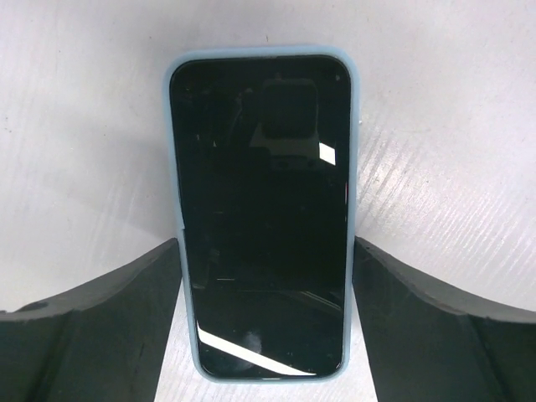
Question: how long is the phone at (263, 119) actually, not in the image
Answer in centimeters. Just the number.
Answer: 14.8

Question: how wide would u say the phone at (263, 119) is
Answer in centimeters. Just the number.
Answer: 7.4

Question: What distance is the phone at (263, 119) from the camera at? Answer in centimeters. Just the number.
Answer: 12.6

